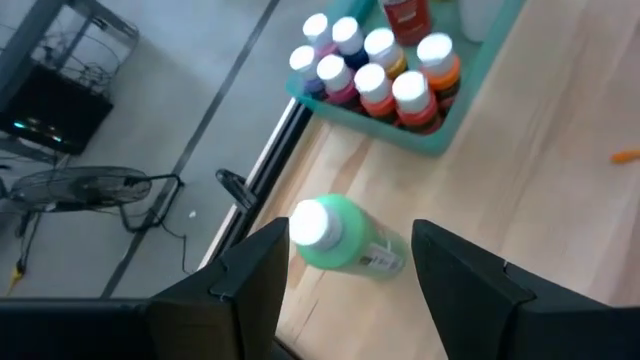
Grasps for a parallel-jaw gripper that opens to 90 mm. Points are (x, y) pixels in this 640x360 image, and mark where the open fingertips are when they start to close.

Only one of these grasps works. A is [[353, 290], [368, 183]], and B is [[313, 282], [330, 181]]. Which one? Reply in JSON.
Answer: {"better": "B", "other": "slips"}

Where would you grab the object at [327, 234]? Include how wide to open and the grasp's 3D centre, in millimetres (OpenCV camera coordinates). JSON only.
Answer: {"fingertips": [[312, 293], [335, 172]], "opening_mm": 80, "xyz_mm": [2, 31, 212]}

